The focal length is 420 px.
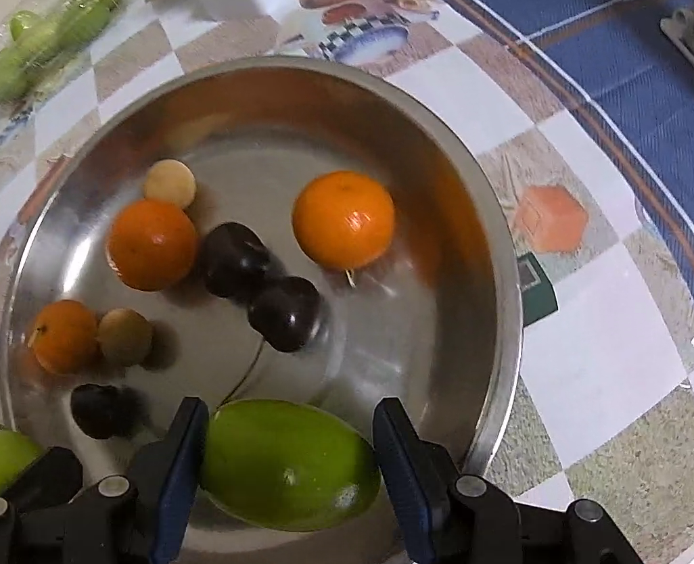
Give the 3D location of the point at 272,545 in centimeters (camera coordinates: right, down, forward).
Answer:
(-2.5, 9.8, 13.0)

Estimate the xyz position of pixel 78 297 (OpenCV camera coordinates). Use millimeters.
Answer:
(-138, 7, 182)

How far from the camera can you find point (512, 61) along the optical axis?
171 mm

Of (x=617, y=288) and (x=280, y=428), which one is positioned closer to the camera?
(x=280, y=428)

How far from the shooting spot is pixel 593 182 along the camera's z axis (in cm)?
14.8

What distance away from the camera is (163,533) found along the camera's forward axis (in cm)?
6.2

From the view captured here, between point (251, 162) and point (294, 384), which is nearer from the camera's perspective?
point (294, 384)

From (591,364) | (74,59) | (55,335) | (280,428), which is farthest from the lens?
(74,59)

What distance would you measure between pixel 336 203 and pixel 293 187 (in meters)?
0.046

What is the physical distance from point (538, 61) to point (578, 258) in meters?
0.103

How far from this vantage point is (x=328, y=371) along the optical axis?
15.1cm

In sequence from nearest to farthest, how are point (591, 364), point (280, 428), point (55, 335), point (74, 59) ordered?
point (280, 428) → point (591, 364) → point (55, 335) → point (74, 59)

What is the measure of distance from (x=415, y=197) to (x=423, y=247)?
1.9 centimetres

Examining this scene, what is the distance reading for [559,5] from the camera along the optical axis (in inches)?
6.99

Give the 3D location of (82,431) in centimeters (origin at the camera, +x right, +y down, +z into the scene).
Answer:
(-12.5, 7.2, 16.0)

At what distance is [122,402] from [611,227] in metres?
0.220

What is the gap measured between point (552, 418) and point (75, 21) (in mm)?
403

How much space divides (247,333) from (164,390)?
4.7 cm

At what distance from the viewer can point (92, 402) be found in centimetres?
14.8

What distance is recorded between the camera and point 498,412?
106 mm

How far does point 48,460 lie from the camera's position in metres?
0.101

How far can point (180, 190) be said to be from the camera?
17.1 centimetres

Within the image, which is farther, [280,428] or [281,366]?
[281,366]
